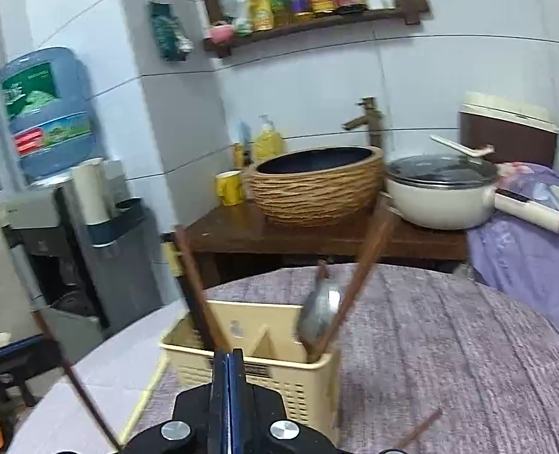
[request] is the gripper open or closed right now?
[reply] it looks closed
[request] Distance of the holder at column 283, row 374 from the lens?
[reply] 9.3 in.
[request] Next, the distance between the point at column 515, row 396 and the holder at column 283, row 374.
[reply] 11.6 in.
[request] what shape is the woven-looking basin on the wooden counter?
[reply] it's round, like a wide bowl.
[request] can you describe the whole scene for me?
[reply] it's a kitchen-like area with a table covered in a greyish wood-patterned cloth, and a cream plastic utensil holder sits on it in front of the gripper. behind it there's a wooden counter with a woven-looking basin, a yellow mug and a white pot with a glass lid. a water dispenser with a big blue bottle stands on the left, and a shelf with bottles hangs on the tiled wall.
